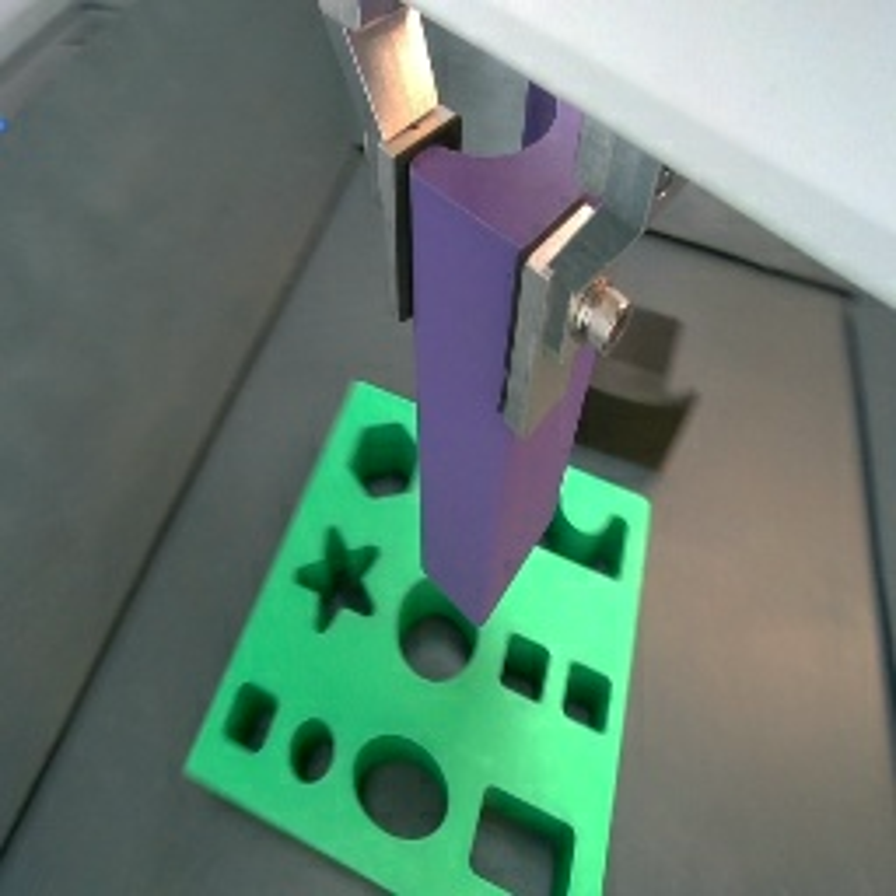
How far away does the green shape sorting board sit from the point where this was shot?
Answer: The distance from the camera to the green shape sorting board is 321 millimeters.
